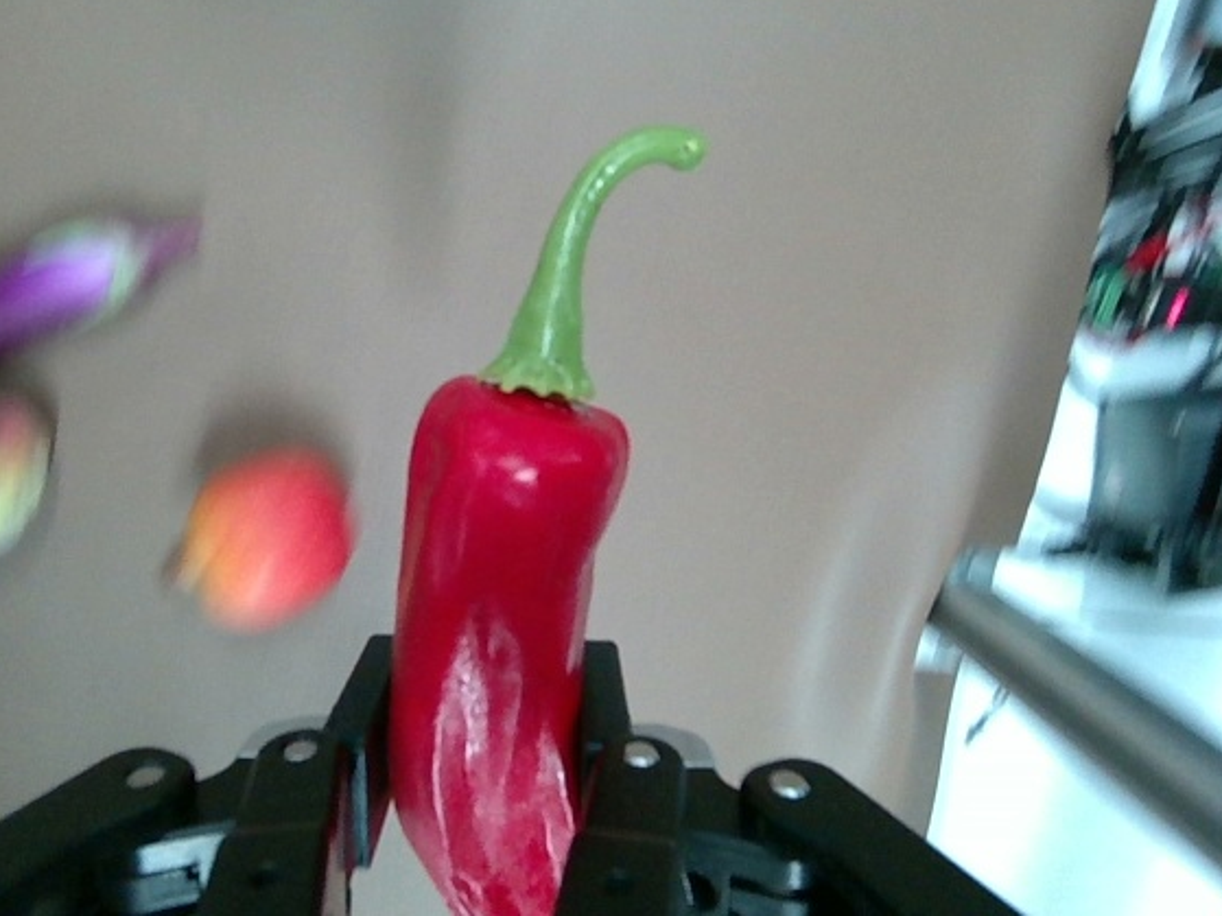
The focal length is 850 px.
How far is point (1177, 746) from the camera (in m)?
0.360
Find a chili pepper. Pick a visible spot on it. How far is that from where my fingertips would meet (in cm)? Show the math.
Where the fingertips would meet: pixel (491, 721), depth ≈ 16.4 cm
Chili pepper: pixel (497, 635), depth ≈ 12.4 cm
Forward = object depth - fingertip depth = 12.4 - 16.4 = -4.0 cm
Right of the fingertips ≈ 0.3 cm
Down from the fingertips ≈ -2.8 cm
Total distance = √(forward² + right² + down²) = √((-4.0)² + 0.3² + (-2.8)²) = 4.9 cm
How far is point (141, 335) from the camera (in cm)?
41.7
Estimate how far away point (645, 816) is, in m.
0.101
